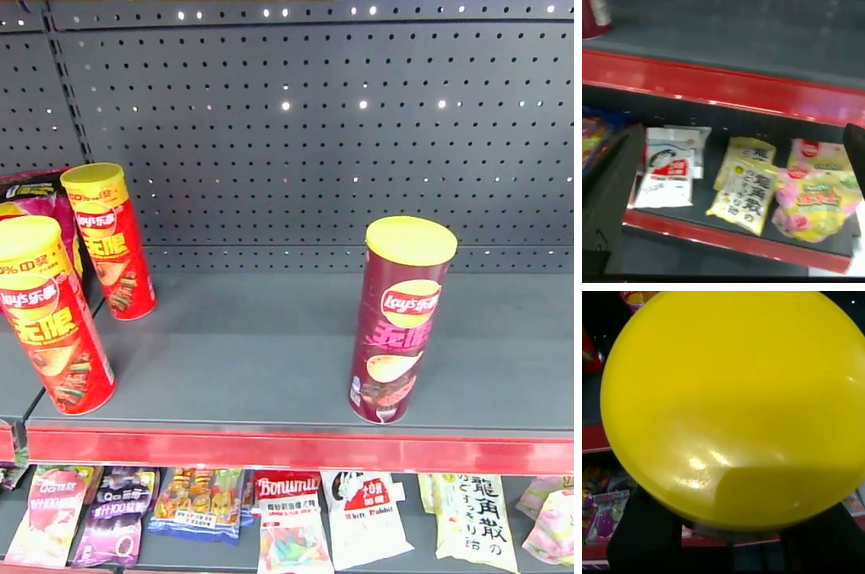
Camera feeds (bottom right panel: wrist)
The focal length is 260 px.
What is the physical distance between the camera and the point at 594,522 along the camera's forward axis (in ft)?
2.18

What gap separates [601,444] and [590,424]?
0.04 metres

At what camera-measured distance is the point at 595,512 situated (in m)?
0.68

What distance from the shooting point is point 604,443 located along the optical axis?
368 mm

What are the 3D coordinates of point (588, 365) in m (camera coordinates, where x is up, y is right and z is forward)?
(0.132, -0.266, 0.488)

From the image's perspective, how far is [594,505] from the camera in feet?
2.28

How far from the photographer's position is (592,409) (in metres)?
0.39

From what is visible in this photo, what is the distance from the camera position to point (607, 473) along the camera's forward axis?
31.08 inches

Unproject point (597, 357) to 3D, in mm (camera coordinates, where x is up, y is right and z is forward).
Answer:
(149, -251, 494)

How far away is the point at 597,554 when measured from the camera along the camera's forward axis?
64.1cm

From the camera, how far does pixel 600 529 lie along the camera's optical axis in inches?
25.62

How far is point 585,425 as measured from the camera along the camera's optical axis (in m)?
0.36

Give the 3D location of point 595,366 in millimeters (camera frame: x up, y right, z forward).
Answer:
(131, -253, 491)
